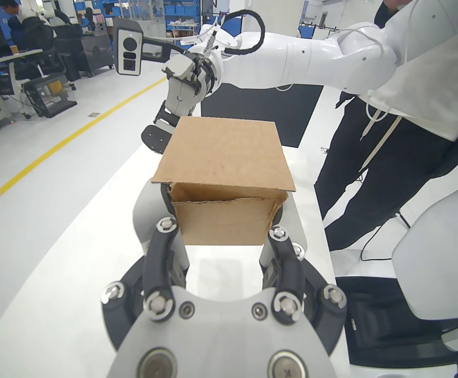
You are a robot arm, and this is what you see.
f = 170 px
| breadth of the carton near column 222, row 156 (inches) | 3.2 |
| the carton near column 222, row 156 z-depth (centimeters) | 11.3 |
